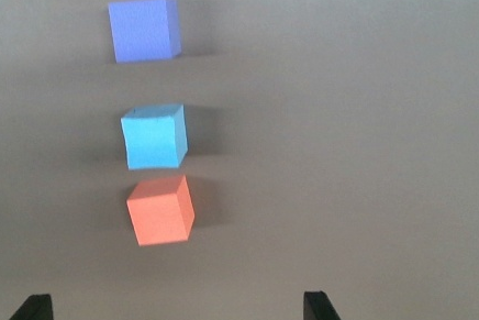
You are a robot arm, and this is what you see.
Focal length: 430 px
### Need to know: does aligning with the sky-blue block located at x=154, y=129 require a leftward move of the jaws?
yes

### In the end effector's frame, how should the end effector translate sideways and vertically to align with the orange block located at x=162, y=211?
left by 3.9 centimeters, down by 5.7 centimeters

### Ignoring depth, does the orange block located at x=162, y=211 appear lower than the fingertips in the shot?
no

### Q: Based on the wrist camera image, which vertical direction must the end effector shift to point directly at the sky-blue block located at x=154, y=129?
up

